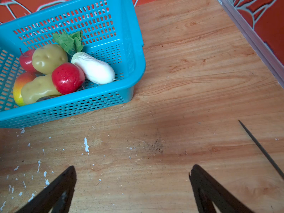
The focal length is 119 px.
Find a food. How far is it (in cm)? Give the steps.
Pixel: (67, 77)
Endpoints: (55, 87), (81, 69)
Size in pixels = √((81 - 55)² + (87 - 69)²) = 32 px
Actual size ≈ 6.0 cm
Distance = focal length · actual size / size in pixels = 119 · 6.0 / 32 = 22.3 cm
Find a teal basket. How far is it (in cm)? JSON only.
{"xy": [78, 108], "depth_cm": 22.5}
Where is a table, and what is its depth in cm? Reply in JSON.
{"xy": [189, 92], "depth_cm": 24.4}
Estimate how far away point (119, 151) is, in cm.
22.2
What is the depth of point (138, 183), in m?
0.20
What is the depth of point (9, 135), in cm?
28.5
